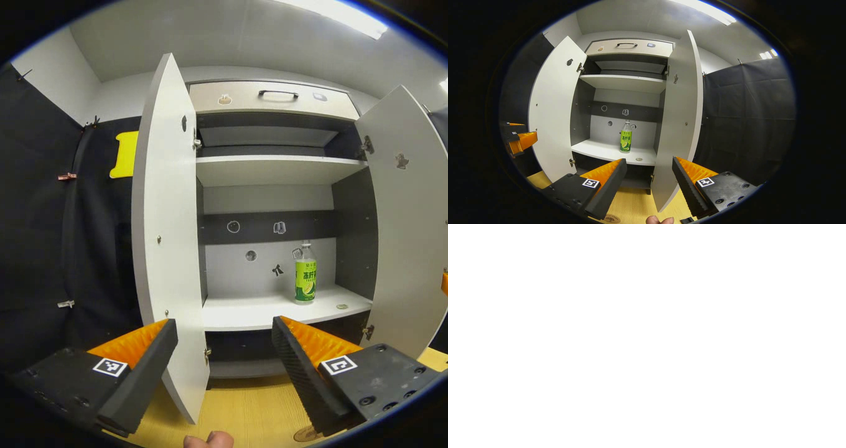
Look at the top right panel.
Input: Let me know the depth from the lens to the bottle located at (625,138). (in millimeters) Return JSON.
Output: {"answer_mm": 517}
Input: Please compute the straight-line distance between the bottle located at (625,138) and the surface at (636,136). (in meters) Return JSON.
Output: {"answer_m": 0.202}
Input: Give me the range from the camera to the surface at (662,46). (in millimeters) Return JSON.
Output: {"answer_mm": 436}
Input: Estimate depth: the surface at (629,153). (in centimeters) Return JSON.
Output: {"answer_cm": 53.7}
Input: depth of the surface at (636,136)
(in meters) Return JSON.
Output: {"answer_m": 0.713}
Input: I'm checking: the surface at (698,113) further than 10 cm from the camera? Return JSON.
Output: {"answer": true}
